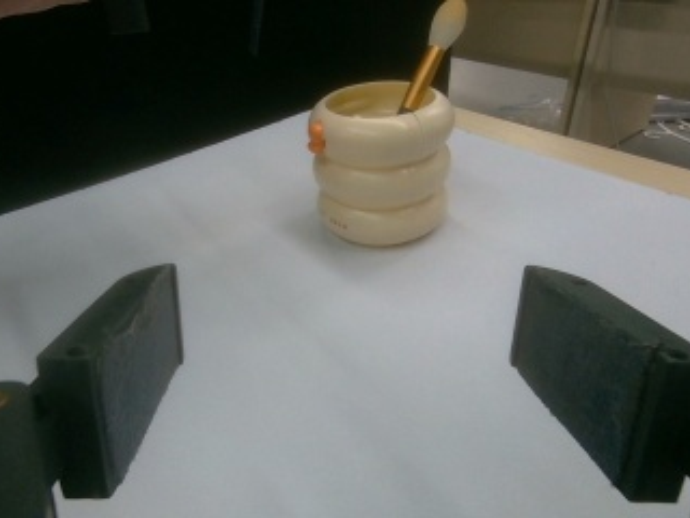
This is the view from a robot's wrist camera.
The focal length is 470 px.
- What's the distance from my viewpoint to the surface at (294, 482)? Answer in mm. Digits only.
= 216
- What depth does the camera see the surface at (253, 182) at? Answer in mm. Digits only.
= 462
- Compare the depth of the surface at (443, 350) and the surface at (87, 191). Which is farther?
= surface at (87, 191)
- From the camera's viewpoint, is the surface at (197, 65) closer in than the surface at (70, 37)?
= No.
- Depth reading at the surface at (52, 152)? Answer in mm. Digits only.
= 531
